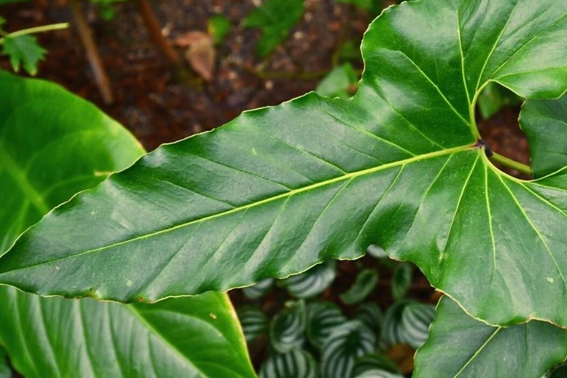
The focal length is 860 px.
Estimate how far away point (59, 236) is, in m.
0.352
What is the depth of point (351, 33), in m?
0.752
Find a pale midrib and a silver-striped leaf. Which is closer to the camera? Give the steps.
Pale midrib: pixel (255, 204), depth ≈ 36.5 cm
Silver-striped leaf: pixel (288, 328), depth ≈ 54.8 cm
Depths: 36.5 < 54.8
Closer to the camera: pale midrib
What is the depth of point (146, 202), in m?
0.360
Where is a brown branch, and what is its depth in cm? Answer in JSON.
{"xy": [92, 51], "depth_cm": 64.7}
